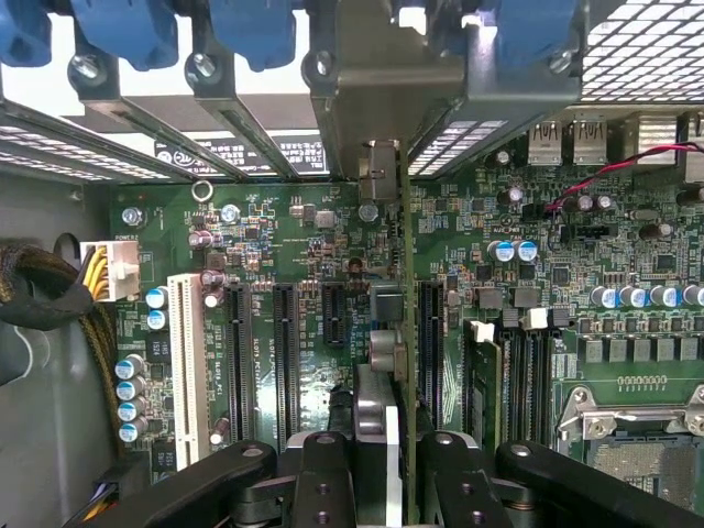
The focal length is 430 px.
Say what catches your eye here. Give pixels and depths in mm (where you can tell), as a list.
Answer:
- CPU socket (637,428): 191 mm
- gpu (406,330)
- motherboard (297,237): 184 mm

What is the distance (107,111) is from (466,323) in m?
0.151

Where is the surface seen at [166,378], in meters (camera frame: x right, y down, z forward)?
(-0.080, 0.048, 0.187)

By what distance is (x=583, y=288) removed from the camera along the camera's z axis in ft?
0.615

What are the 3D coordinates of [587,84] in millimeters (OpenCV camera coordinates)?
(71, -55, 128)

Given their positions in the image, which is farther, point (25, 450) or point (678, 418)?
point (678, 418)

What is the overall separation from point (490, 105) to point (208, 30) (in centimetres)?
5.0

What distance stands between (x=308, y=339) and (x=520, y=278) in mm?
95

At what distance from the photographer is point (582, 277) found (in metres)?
0.187

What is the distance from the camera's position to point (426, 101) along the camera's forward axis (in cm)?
8.4

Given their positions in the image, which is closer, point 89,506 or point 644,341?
point 89,506

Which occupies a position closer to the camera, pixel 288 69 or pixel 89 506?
pixel 288 69

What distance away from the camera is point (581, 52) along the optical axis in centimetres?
7.4

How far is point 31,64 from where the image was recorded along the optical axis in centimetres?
7.1

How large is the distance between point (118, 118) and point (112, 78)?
14 millimetres

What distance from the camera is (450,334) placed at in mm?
188

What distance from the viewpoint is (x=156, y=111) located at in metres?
0.086

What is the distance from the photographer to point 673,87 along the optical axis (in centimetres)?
13.1
